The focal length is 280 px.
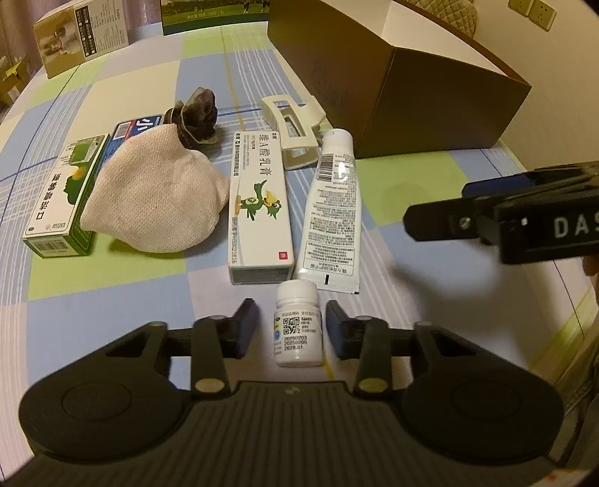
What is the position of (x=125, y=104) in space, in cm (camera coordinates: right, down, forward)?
(-20.8, -16.6, 27.0)

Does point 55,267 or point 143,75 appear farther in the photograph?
point 143,75

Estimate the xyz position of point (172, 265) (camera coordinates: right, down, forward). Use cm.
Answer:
(-8.3, 1.8, 17.9)

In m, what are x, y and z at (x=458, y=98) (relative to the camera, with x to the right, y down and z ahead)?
(0.157, -0.135, 0.210)

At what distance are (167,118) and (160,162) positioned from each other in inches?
3.37

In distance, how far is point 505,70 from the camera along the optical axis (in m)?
0.241

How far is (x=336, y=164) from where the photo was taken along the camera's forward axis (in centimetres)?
21.8

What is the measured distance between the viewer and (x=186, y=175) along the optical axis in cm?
15.9

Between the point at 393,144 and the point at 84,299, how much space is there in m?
0.296

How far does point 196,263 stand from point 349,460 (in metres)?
0.164

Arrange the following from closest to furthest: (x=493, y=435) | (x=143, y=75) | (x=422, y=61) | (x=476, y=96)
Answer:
(x=493, y=435)
(x=422, y=61)
(x=476, y=96)
(x=143, y=75)

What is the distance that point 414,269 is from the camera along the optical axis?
0.657ft

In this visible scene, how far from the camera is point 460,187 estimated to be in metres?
0.257

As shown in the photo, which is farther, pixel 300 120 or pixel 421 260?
pixel 300 120

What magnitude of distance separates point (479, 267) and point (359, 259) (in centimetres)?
12.1

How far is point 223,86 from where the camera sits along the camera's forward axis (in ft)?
0.983

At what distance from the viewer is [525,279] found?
0.208 m

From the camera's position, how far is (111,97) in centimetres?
27.8

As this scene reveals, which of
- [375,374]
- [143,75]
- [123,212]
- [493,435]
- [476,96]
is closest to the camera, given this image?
[493,435]

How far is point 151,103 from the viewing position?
10.74 inches

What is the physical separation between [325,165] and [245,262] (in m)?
0.108

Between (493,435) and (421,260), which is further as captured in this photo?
(421,260)

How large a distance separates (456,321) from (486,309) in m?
0.038
